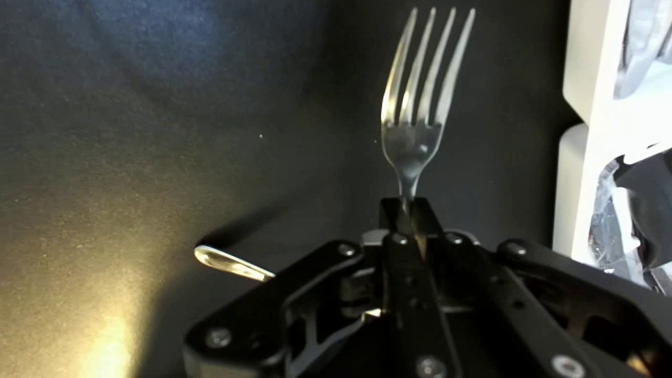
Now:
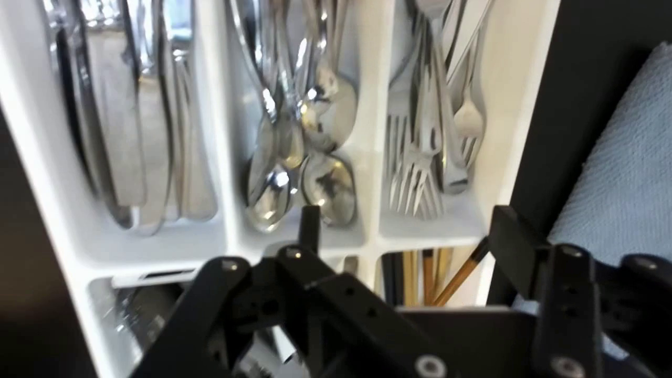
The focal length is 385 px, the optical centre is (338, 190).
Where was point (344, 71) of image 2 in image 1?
out of view
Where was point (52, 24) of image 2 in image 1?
out of view
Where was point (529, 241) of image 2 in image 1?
on the gripper
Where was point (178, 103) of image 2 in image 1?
out of view
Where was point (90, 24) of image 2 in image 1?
out of view
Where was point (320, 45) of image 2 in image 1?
out of view
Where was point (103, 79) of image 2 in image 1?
out of view
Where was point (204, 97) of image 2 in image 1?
out of view
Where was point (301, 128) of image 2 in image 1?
out of view
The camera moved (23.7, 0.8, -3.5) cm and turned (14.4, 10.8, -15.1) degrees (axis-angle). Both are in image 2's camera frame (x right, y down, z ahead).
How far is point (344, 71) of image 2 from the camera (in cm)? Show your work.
Match in image 1: out of view, so can't triangulate
Estimated depth ≈ 24.1 cm
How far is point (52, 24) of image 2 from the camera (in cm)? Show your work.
Match in image 1: out of view, so can't triangulate
Estimated depth ≈ 19.8 cm
